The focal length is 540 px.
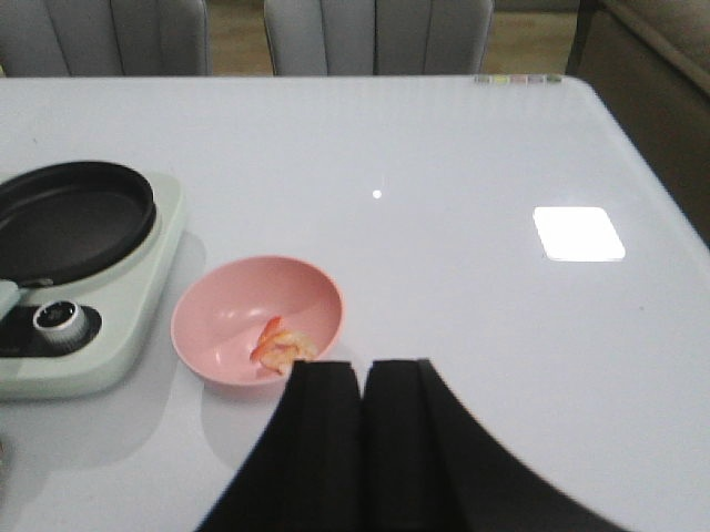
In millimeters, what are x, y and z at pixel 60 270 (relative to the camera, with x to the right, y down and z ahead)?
(-233, 14, 442)

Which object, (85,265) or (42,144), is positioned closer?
(85,265)

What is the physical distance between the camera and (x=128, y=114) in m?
0.765

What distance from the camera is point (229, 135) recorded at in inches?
28.58

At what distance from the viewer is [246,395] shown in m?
0.397

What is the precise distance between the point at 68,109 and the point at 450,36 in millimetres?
788

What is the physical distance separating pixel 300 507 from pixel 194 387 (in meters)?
0.403

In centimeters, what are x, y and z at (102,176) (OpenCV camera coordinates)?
(-24.6, -7.5, 54.3)

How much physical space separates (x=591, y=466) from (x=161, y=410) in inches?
12.84

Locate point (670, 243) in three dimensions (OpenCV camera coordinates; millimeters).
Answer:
(329, -10, 569)

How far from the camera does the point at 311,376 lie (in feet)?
0.343

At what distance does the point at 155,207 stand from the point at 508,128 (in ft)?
1.549

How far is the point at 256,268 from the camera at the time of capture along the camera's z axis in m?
0.475

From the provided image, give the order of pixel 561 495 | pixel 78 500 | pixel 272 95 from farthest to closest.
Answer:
1. pixel 272 95
2. pixel 78 500
3. pixel 561 495

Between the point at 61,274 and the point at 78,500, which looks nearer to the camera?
the point at 78,500

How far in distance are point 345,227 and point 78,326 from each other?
0.281m

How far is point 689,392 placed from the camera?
1.449 ft

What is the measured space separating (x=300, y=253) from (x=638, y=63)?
1192mm

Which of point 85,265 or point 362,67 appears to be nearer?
point 85,265

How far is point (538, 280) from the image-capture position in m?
0.532

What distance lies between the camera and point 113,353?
0.401 meters

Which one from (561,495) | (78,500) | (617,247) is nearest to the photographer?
(561,495)

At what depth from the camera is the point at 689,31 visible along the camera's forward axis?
1.212 metres
